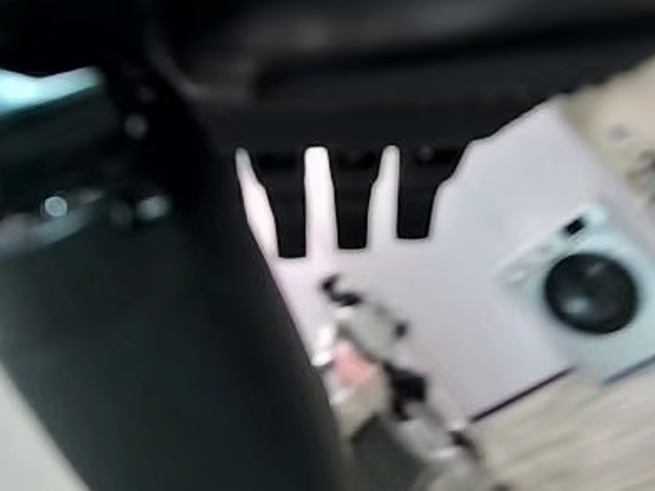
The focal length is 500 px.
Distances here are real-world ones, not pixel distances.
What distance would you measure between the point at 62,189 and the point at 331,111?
1.36 inches

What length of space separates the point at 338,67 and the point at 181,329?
4.1 cm

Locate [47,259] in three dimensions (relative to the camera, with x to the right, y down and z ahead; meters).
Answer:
(-0.035, 0.002, 0.065)

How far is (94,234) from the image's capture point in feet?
0.21

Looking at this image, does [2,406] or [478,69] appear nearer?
[478,69]

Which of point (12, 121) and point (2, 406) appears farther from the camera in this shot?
point (2, 406)

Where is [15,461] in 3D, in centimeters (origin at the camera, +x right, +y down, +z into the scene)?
(-12.1, 8.5, 20.0)

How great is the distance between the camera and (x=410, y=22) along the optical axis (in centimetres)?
5.2

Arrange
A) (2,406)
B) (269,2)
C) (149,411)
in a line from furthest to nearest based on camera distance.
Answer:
(2,406) → (149,411) → (269,2)

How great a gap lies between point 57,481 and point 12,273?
0.17 m

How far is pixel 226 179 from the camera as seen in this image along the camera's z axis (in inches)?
2.78

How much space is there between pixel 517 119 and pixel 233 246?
43 millimetres

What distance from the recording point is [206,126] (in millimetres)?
66

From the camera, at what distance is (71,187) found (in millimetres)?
64

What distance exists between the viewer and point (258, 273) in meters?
0.08

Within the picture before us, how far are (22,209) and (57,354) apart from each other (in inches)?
0.80

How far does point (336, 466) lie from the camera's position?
0.09 metres

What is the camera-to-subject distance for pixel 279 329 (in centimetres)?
8.1

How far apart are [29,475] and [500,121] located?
218 mm

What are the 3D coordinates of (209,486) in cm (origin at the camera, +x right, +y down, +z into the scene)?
(-1.9, 3.8, 8.0)

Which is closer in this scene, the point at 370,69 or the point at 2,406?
the point at 370,69

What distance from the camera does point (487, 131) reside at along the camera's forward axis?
69 mm

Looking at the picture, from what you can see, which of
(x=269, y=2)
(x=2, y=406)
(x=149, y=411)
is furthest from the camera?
(x=2, y=406)
